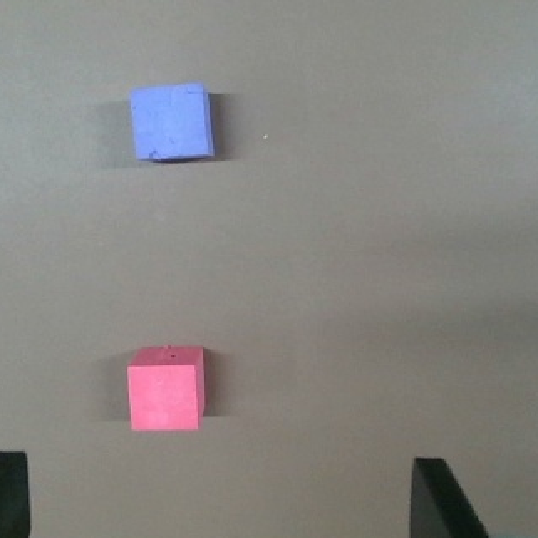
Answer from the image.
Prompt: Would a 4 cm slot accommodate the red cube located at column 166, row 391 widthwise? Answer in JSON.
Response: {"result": false}

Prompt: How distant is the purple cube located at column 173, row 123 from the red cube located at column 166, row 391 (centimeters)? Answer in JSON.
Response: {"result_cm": 23.1}

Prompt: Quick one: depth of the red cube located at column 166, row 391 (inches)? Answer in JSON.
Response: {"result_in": 22.3}

